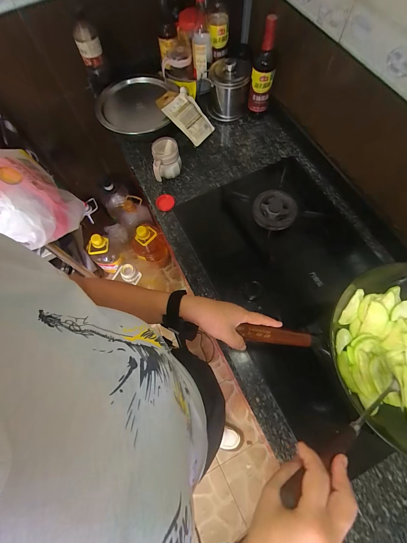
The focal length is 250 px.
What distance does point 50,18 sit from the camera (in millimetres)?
707

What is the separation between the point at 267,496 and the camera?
25.9cm

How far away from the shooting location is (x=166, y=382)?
0.824ft

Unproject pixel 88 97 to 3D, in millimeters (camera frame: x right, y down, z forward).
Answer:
(-450, -678, 961)

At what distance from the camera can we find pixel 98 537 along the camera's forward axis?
151 millimetres

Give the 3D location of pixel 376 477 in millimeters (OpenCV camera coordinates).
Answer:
(369, 441, 527)

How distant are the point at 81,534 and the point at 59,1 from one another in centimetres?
104.5

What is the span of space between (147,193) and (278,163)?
1.455 feet

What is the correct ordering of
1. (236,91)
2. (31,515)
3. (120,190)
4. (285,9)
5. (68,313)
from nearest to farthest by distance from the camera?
1. (31,515)
2. (68,313)
3. (285,9)
4. (236,91)
5. (120,190)

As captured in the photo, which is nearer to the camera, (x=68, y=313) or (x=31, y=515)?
(x=31, y=515)

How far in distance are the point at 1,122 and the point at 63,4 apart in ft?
2.310

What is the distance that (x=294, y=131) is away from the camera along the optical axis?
0.858m

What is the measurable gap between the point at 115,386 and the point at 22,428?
0.070 m

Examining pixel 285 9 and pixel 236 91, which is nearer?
pixel 285 9

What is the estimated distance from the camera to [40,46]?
0.808 meters

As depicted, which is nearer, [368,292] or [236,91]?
[368,292]

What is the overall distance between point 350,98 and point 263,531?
1.060 meters

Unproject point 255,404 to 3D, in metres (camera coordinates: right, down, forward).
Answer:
(0.123, 0.315, 0.584)

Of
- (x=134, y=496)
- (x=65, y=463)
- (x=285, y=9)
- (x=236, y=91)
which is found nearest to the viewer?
(x=65, y=463)

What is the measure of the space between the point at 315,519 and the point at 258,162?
869mm

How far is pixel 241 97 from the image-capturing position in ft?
2.762

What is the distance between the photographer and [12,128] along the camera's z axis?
3.902ft

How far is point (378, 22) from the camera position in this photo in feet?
1.614
